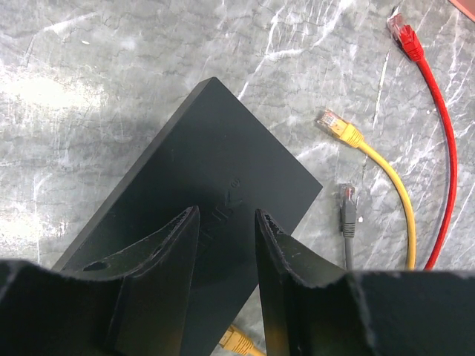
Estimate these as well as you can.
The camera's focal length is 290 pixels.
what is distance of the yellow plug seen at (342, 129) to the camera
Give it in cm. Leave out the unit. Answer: 22
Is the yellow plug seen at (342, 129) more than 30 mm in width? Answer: No
